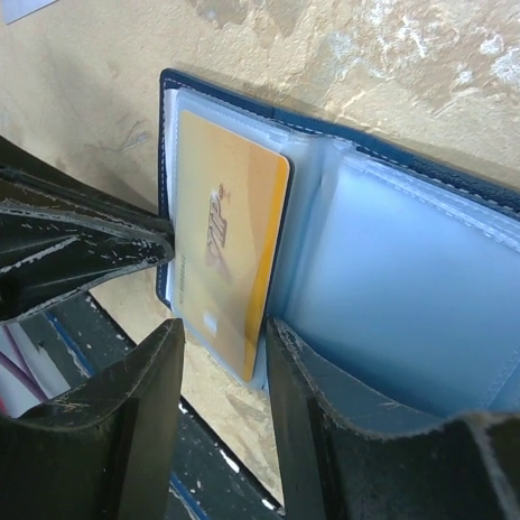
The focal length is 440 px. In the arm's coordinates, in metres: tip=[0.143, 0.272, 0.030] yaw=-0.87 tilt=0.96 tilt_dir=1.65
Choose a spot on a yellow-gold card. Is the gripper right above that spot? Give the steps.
Yellow-gold card: at (231, 182)
Where the gripper would land: (239, 321)
Error right in the image ≈ -0.002 m
Error up in the image ≈ 0.049 m
Image right, in the arm's axes = (cos(yaw), sin(yaw)) = (cos(-0.87), sin(-0.87)) = (0.645, -0.764)
Image up, in the arm's axes = (-sin(yaw), cos(yaw)) = (0.764, 0.645)
Move = error right × image right + error up × image up = -0.002 × (0.645, -0.764) + 0.049 × (0.764, 0.645) = (0.036, 0.033) m
Goal = tip + move = (0.143, 0.272) + (0.036, 0.033) = (0.179, 0.305) m
Distance to move = √(0.036² + 0.033²) = 0.049 m
Lined up (within 0.02 m)? 0.049 ≥ 0.02, so no
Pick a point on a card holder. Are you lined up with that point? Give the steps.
Card holder: at (425, 275)
Where the gripper would land: (239, 321)
Error right in the image ≈ 0.060 m
Error up in the image ≈ 0.036 m
Image right, in the arm's axes = (cos(yaw), sin(yaw)) = (cos(-0.87), sin(-0.87)) = (0.645, -0.764)
Image up, in the arm's axes = (-sin(yaw), cos(yaw)) = (0.764, 0.645)
Move = error right × image right + error up × image up = 0.060 × (0.645, -0.764) + 0.036 × (0.764, 0.645) = (0.066, -0.023) m
Goal = tip + move = (0.143, 0.272) + (0.066, -0.023) = (0.209, 0.249) m
Distance to move = √(0.066² + (-0.023)²) = 0.070 m
Lined up (within 0.02 m)? 0.070 ≥ 0.02, so no
